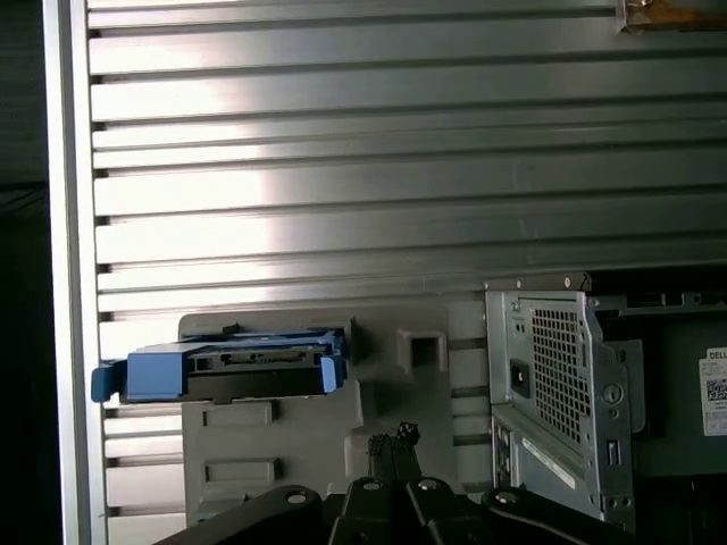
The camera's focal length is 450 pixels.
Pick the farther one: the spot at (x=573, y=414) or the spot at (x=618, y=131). spot at (x=618, y=131)
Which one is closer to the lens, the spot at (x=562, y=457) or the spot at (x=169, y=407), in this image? spot at (x=562, y=457)
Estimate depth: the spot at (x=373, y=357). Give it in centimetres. 36.5
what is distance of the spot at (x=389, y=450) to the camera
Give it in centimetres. 15.5
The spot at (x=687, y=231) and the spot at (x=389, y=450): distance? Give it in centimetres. 36.2
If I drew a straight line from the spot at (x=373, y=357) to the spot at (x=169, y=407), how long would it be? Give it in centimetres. 17.1
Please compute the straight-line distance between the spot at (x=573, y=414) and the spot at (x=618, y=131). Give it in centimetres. 25.9
